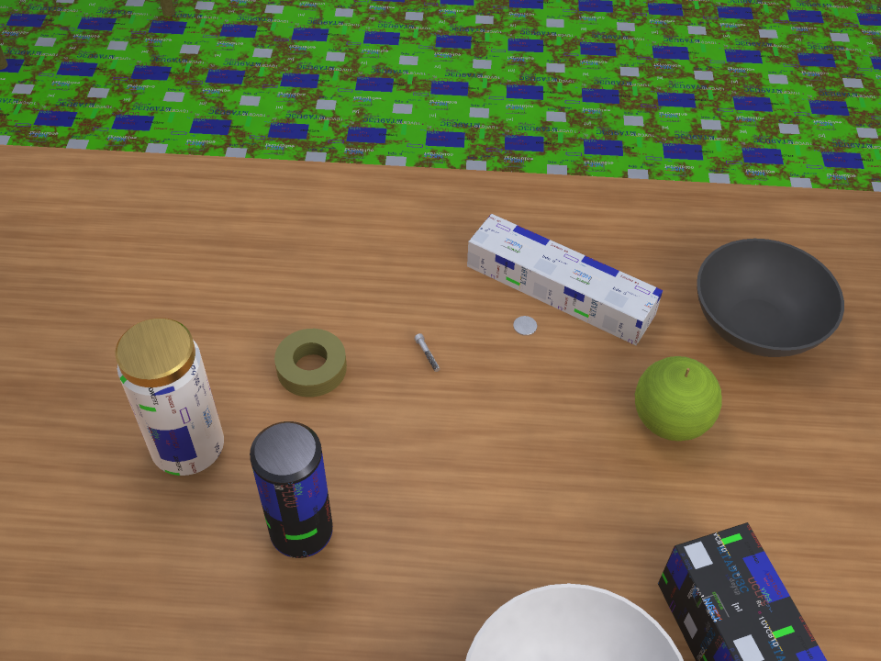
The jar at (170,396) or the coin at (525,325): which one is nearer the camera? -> jar
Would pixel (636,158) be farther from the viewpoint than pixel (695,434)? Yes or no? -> Yes
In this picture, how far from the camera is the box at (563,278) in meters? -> 0.991
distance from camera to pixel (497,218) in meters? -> 1.038
